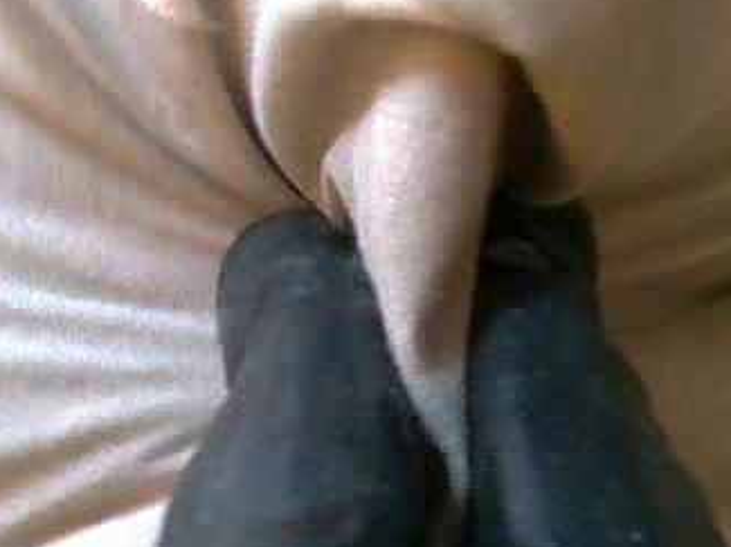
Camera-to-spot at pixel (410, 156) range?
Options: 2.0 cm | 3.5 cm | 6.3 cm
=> 6.3 cm
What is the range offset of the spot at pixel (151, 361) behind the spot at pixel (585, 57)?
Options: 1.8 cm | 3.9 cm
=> 3.9 cm
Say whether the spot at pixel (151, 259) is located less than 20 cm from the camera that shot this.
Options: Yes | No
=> Yes
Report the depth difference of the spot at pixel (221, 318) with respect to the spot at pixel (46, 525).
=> -2.2 cm
